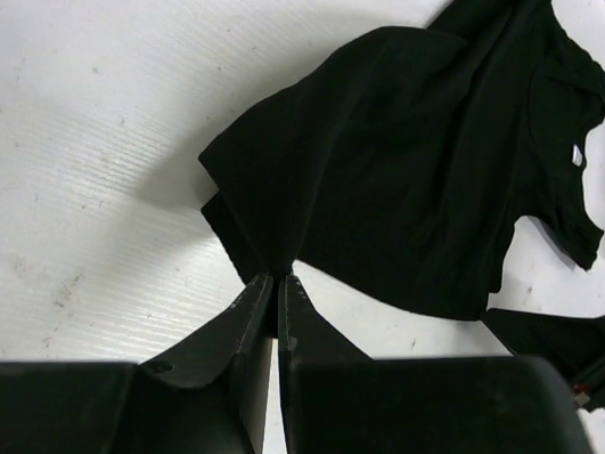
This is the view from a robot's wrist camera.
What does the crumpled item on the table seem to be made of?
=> Soft cloth
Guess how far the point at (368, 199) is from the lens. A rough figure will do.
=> 32 cm.
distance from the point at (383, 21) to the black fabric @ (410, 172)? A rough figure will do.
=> Somewhere around 11 cm.
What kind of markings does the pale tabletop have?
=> Faint streaks and small specks
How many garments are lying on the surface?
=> One
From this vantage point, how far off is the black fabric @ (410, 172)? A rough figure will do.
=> I'd estimate 35 cm.
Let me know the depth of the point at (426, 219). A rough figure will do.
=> I'd estimate 36 cm.
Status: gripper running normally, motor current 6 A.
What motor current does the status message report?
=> 6 A
